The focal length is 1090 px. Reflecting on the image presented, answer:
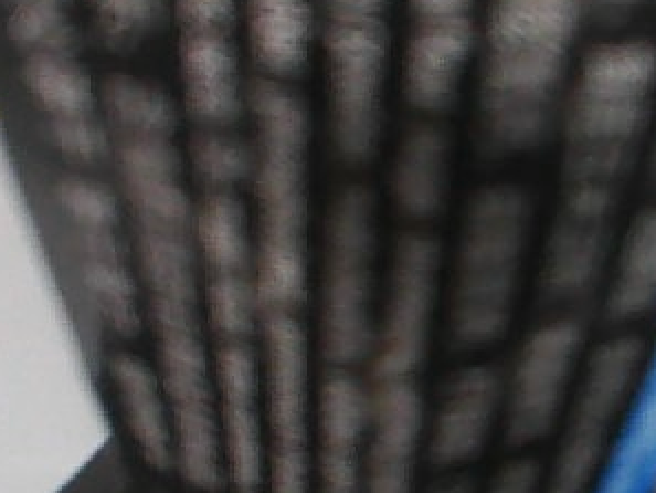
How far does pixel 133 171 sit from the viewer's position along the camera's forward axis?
0.06 meters

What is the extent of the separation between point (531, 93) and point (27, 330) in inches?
65.93

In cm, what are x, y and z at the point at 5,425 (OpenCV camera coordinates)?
(-43.7, 24.2, 151.6)

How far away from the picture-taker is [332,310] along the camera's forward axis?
0.06 meters

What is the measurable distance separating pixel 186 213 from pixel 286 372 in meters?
0.01

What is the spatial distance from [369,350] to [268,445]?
12 millimetres

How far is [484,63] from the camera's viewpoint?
53 millimetres

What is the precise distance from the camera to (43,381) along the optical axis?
1575 millimetres

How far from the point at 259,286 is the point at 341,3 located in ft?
0.06

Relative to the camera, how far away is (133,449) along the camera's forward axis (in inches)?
3.05

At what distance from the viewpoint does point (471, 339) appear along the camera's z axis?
0.203 ft

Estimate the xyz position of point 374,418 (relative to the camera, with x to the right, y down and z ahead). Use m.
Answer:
(0.003, 0.010, 0.066)

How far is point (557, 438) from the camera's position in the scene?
0.221 feet

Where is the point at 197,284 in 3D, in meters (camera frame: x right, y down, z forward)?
(-0.008, 0.002, 0.064)

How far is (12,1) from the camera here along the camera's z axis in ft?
0.18

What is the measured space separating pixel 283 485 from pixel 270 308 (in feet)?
0.05

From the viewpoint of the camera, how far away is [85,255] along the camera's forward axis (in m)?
0.07
